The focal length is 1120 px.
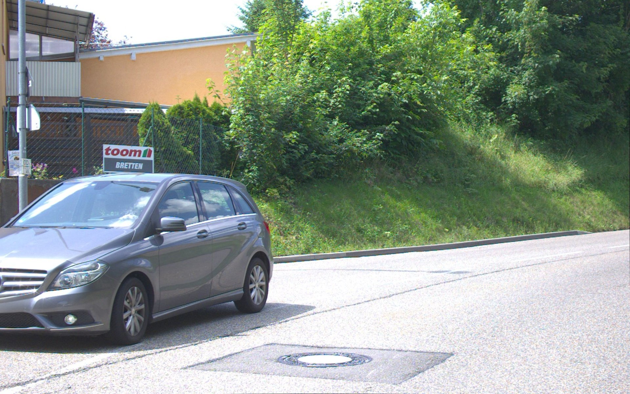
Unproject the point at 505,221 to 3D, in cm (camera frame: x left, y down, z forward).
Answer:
(-498, 72, 2905)

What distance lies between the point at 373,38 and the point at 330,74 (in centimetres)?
206

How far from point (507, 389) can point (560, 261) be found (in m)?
11.8

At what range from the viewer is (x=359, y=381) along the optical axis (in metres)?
8.23

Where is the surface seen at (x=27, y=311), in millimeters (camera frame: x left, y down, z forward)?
(2527, 1039, 9952)

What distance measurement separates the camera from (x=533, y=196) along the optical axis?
31.7 m

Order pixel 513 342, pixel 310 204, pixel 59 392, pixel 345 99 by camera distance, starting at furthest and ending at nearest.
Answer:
pixel 345 99, pixel 310 204, pixel 513 342, pixel 59 392

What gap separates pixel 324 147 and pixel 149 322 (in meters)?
15.5

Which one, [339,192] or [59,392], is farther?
[339,192]

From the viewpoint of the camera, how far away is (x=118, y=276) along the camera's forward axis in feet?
33.3

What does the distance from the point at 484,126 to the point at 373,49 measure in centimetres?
740

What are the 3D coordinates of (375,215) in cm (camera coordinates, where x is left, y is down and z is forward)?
(-139, 50, 2506)

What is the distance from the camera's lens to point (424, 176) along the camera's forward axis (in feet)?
93.0

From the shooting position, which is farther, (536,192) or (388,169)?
(536,192)

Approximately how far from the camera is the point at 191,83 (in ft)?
112

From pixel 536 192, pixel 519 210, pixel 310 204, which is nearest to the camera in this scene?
pixel 310 204

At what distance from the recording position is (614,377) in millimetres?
8417

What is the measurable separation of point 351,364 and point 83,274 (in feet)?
8.40

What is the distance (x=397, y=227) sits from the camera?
25.2 m

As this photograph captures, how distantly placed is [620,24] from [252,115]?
72.2ft

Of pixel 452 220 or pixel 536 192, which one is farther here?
pixel 536 192

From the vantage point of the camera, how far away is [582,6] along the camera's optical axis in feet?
130

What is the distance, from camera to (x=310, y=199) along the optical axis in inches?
939
